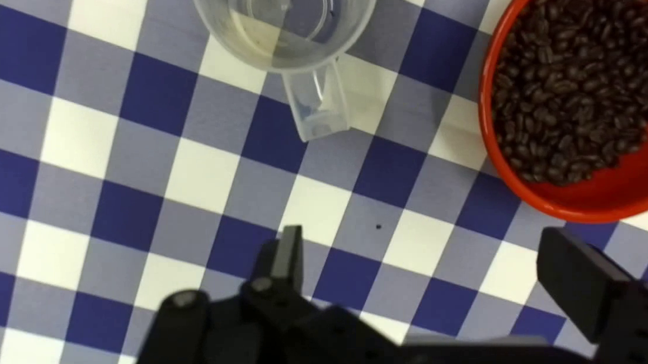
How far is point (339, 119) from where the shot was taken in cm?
28.8

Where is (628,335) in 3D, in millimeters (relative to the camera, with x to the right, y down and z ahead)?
(64, 32, 87)

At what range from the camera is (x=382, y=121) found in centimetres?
29.0

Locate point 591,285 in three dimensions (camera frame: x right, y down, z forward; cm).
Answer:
(7.9, 3.1, 12.4)

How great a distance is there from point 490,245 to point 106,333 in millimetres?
291

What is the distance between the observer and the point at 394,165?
0.297 meters

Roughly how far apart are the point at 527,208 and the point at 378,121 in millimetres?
128

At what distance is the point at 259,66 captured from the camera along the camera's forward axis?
0.845ft

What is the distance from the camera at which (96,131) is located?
28.5cm

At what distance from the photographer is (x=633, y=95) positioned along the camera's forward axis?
0.273 metres

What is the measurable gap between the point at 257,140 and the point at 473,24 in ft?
0.523

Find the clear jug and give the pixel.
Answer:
[284, 37]

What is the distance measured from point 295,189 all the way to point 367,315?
113 mm

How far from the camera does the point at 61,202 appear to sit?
296 millimetres

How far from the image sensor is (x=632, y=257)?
32.3cm
